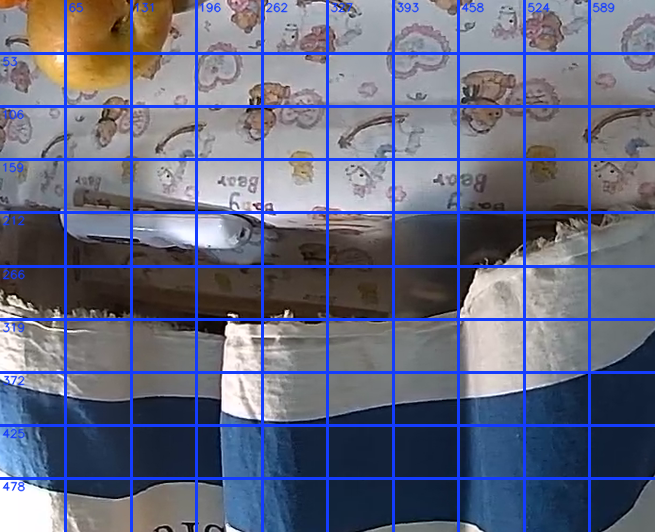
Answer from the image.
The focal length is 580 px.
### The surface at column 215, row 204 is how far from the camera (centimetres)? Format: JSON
{"result_cm": 35.1}

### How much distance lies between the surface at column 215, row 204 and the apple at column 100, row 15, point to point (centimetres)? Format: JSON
{"result_cm": 13.2}

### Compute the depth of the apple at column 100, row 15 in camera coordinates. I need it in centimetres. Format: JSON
{"result_cm": 26.2}

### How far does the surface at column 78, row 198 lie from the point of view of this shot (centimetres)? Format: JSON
{"result_cm": 40.0}

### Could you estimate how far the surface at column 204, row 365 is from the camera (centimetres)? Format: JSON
{"result_cm": 40.8}

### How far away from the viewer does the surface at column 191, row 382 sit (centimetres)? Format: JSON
{"result_cm": 40.9}

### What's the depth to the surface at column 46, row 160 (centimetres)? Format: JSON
{"result_cm": 41.7}

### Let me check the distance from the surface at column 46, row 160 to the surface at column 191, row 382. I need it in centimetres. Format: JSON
{"result_cm": 19.9}

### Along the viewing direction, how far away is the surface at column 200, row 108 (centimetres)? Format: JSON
{"result_cm": 35.9}

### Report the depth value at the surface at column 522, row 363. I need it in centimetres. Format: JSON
{"result_cm": 18.9}

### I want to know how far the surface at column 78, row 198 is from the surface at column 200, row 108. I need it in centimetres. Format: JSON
{"result_cm": 12.3}

